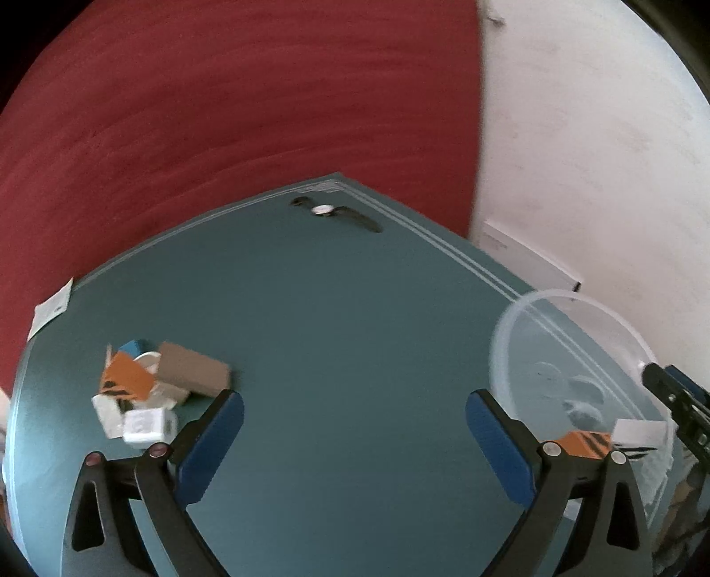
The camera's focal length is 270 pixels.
what is distance of pixel column 487, row 168 to the camera
I'd estimate 74.4 cm.
Which lies at a shorter distance from the camera: pixel column 144, row 381 or pixel column 507, row 434?
Pretty sure it's pixel column 507, row 434.
Is the gap between the camera and pixel column 451, row 258 smaller than 20 cm? (Y/N)
N
